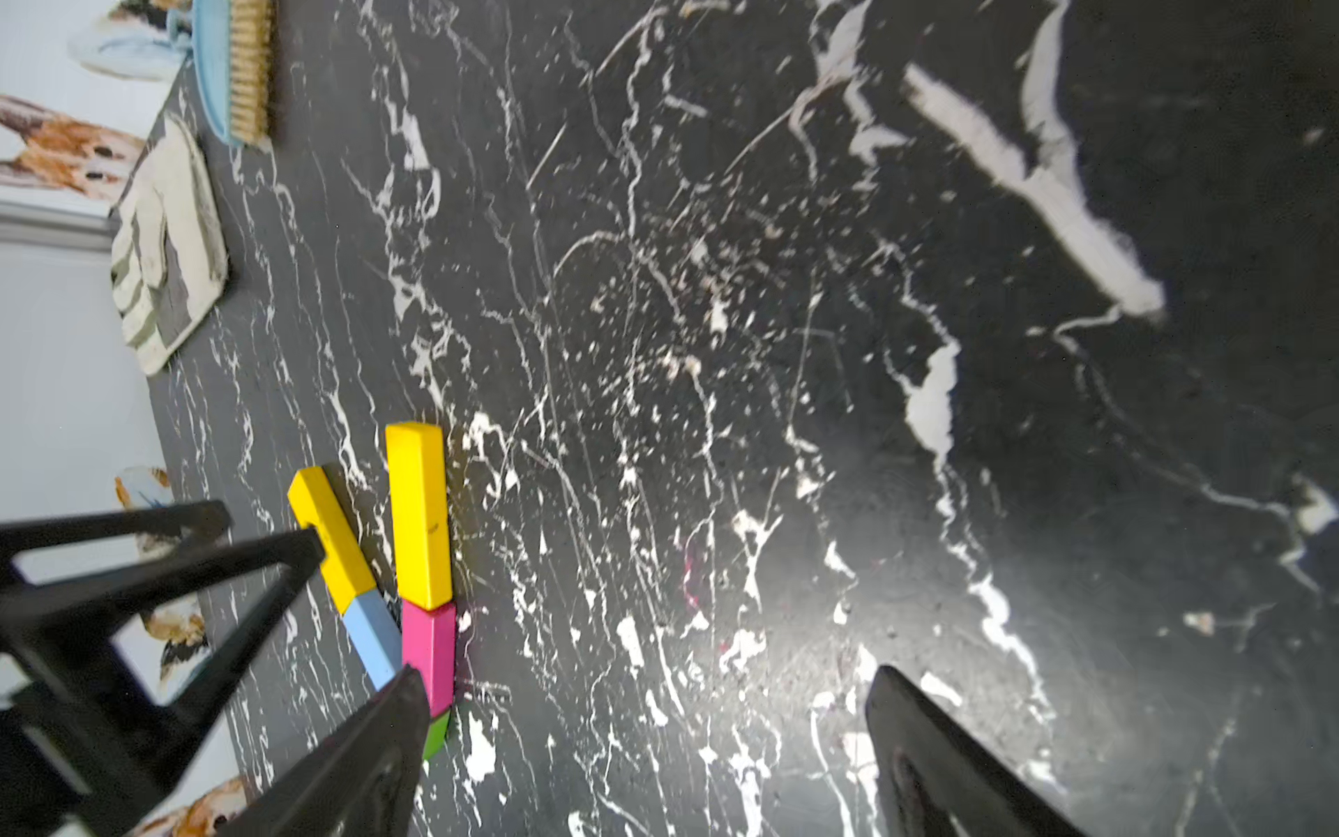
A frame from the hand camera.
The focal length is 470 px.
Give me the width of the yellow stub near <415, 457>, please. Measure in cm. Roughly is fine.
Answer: I'd say 3 cm.
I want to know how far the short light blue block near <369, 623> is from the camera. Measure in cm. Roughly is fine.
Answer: Looks like 29 cm.
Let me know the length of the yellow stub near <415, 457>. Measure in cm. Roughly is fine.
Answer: About 9 cm, I think.
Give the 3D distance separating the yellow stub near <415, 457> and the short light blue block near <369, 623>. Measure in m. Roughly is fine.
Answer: ~0.12 m
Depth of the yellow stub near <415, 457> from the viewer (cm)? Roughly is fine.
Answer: 24 cm or so.
